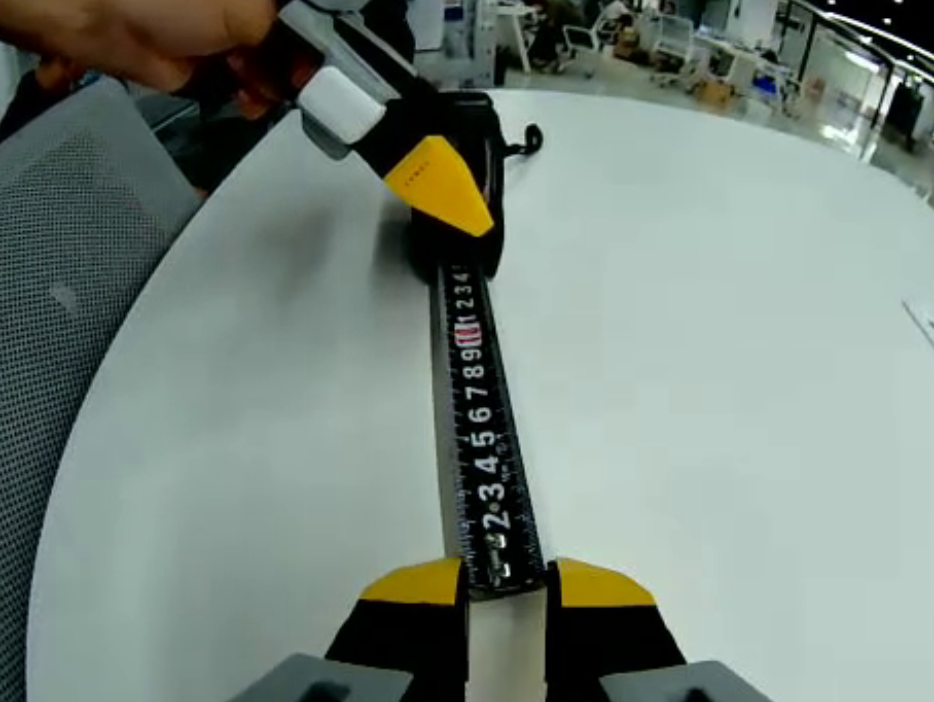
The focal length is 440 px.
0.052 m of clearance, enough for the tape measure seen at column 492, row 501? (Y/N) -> Y.
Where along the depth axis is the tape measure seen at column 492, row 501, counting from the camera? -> Close to 12.4 cm.
